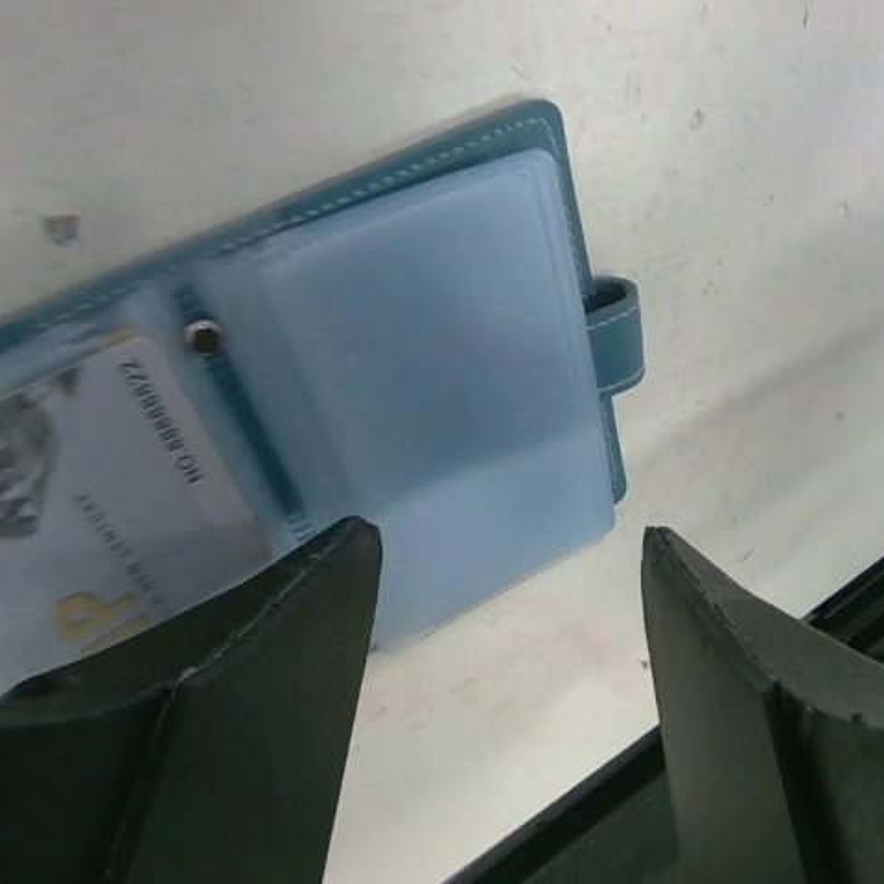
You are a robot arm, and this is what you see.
Compared with the jaws, the white credit card is off to the left.
Horizontally, the card holder at 393,369 is offset from the gripper to the left.
